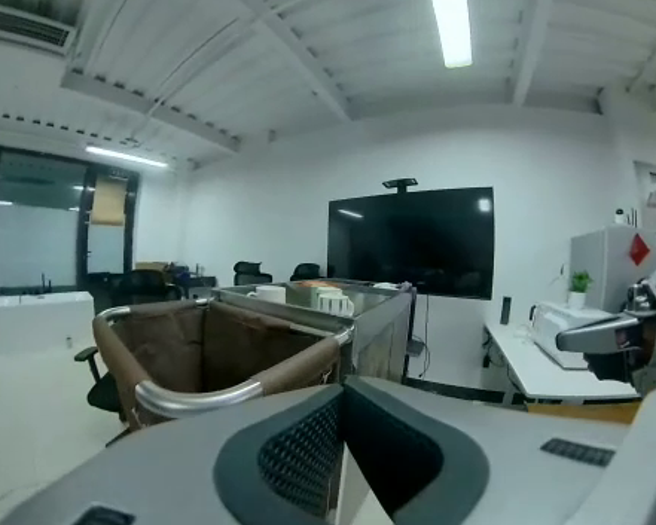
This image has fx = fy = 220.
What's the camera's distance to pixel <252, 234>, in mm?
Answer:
2768
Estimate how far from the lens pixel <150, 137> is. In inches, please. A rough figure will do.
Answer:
100
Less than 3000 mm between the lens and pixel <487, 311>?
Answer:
Yes.
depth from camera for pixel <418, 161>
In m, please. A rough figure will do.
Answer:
1.86
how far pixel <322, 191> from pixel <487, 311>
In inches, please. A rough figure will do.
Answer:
76
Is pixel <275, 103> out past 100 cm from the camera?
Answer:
Yes.
